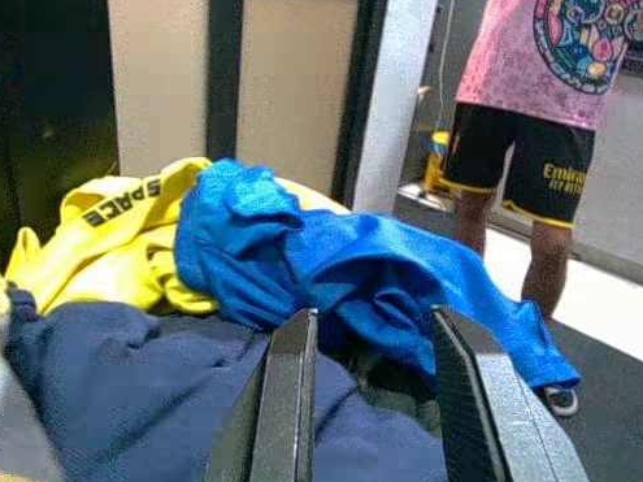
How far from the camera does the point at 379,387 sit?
357 millimetres

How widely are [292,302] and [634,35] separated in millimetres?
1077

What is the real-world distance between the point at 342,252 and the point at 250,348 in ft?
0.265

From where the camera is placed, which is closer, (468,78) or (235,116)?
(235,116)

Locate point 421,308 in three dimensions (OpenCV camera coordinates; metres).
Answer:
(0.063, 0.042, 0.330)

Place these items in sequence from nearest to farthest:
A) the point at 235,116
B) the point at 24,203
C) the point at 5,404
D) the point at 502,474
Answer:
1. the point at 502,474
2. the point at 5,404
3. the point at 24,203
4. the point at 235,116

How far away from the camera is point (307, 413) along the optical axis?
77mm

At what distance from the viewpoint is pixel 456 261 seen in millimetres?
372

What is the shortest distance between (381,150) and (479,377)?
112.5 centimetres

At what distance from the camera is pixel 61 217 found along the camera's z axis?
1.382ft

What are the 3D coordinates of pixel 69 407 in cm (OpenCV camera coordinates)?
(-9.1, 6.0, 18.7)

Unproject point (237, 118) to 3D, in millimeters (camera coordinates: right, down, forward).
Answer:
(-147, -212, 918)

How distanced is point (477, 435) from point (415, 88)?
1198 mm

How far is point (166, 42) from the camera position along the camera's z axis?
2.649 feet

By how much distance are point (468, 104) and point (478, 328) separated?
1.213 meters

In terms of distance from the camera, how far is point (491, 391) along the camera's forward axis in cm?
7.9

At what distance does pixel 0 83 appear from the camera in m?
0.360

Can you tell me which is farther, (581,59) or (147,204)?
(581,59)

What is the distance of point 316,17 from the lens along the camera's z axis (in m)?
0.951

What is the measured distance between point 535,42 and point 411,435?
1.066 metres

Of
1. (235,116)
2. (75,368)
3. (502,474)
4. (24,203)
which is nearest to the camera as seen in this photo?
(502,474)

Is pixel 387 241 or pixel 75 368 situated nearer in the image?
pixel 75 368

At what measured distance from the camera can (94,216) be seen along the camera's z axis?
0.408 m
